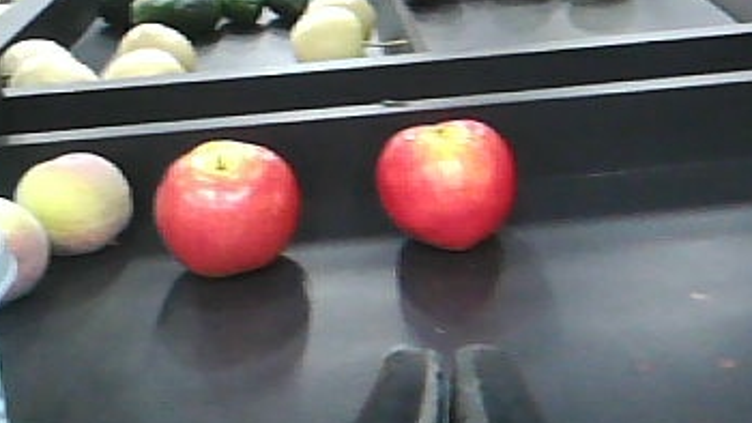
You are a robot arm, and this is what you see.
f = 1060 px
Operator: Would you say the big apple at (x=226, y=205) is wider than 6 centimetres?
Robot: Yes.
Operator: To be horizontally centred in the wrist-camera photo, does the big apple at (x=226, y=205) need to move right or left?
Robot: Right.
